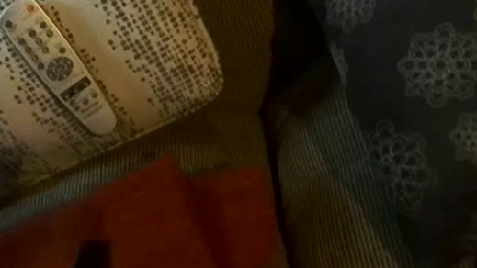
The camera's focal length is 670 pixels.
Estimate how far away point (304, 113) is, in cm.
84.3
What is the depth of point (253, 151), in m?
0.860
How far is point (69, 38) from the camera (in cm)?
70.0
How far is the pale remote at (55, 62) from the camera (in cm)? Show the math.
Actual size ≈ 16.5 cm
Endpoints: (12, 5), (108, 132)
Size in the image = sqrt((108 - 12)^2 + (132 - 5)^2) = 159 px
Distance from the camera = focal length * actual size / size in the image = 670 * 16.5 / 159 = 69.5 cm
